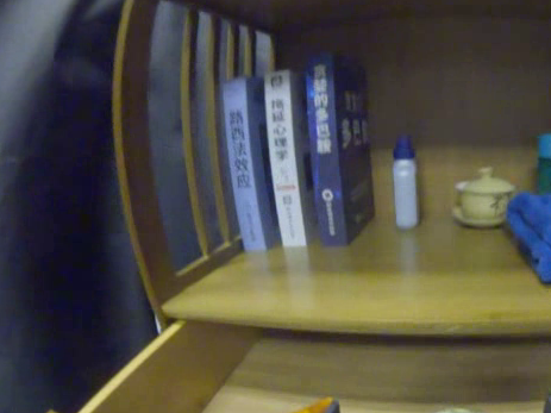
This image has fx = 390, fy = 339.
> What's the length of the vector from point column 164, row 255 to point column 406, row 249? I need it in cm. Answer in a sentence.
Measured in 3D, the distance from point column 164, row 255 to point column 406, row 249 is 28 cm.
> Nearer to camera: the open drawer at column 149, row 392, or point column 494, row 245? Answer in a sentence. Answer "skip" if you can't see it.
Between the open drawer at column 149, row 392 and point column 494, row 245, the one that comes first in depth is the open drawer at column 149, row 392.
